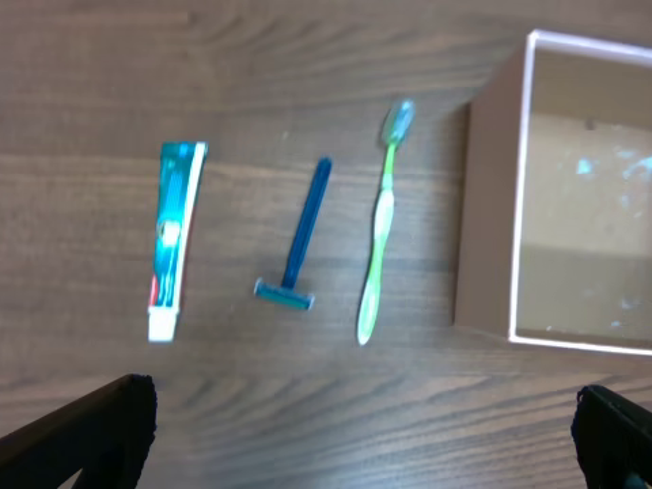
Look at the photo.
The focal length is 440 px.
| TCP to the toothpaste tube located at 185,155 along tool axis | 25 cm. |
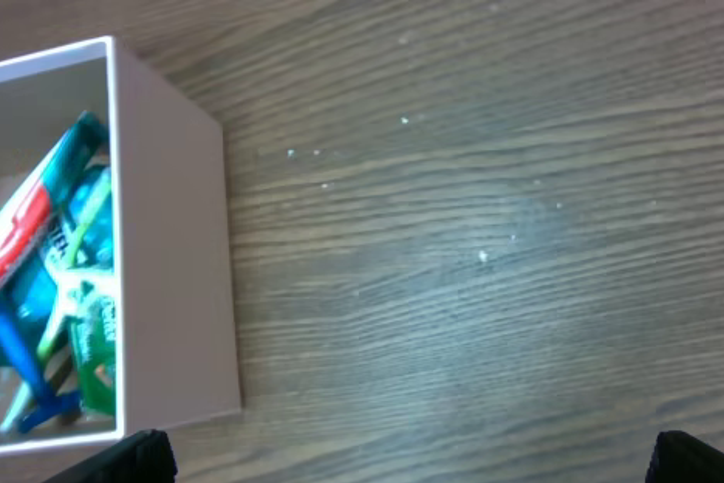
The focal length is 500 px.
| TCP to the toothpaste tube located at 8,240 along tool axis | 19 cm. |
